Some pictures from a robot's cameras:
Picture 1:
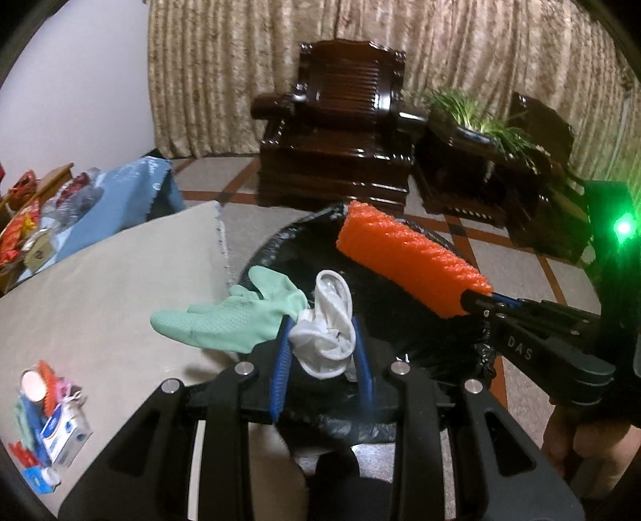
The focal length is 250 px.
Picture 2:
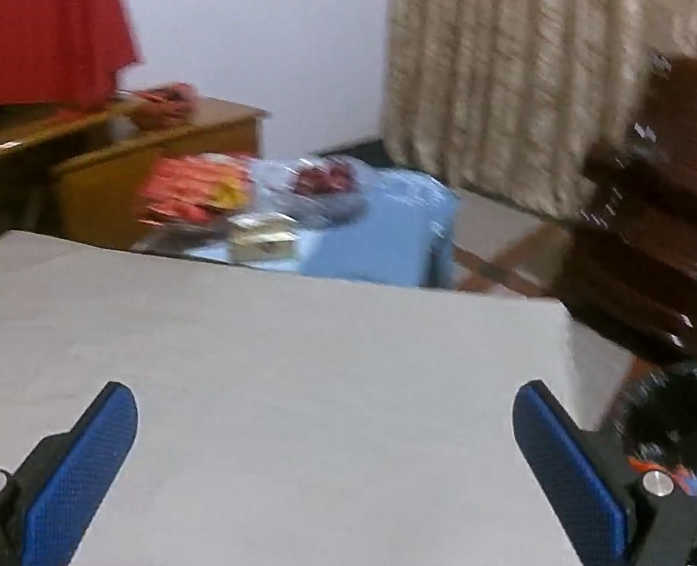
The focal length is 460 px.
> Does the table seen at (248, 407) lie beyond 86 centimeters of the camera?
No
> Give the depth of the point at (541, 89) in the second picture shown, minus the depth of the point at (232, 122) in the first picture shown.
29.2 centimeters
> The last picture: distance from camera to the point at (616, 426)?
49.0 centimeters
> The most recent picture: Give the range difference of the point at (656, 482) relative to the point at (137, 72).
-154.8 centimeters
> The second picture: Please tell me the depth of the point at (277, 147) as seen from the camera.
232.6 centimeters
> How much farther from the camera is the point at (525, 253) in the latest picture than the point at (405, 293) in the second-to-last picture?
156.2 centimeters
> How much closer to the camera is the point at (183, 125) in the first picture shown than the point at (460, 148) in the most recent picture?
73.7 centimeters
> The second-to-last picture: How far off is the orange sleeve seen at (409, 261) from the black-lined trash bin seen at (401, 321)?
23.5 centimeters
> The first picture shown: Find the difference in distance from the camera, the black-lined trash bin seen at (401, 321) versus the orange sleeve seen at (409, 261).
20.4 centimeters
